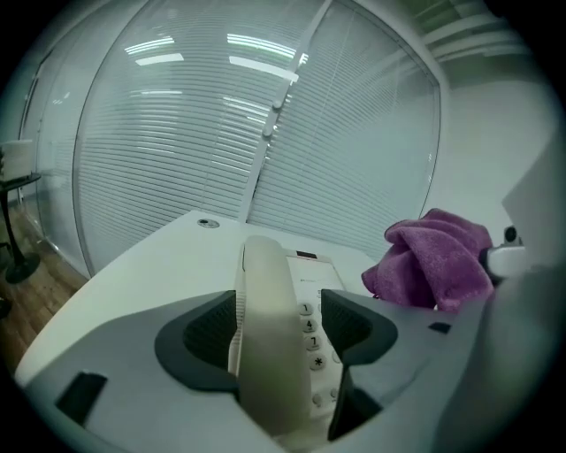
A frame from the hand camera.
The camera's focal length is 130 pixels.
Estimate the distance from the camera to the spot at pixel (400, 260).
3.6 inches.
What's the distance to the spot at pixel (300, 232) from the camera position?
22.9 inches.
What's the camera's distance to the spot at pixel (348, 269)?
16.0 inches.
